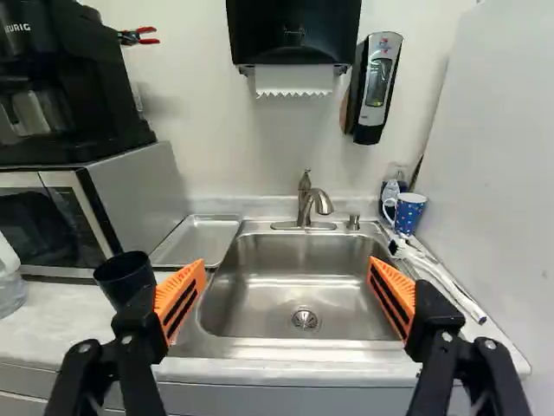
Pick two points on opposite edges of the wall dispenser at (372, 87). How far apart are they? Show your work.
True size ~ 12.7 cm
Edge pixels: (351, 83), (392, 91)
Size in pixels = sqrt((392 - 351)**2 + (91 - 83)**2) = 42 px
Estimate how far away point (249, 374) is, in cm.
37.9
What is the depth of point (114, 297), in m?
0.367
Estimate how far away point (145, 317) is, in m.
0.107
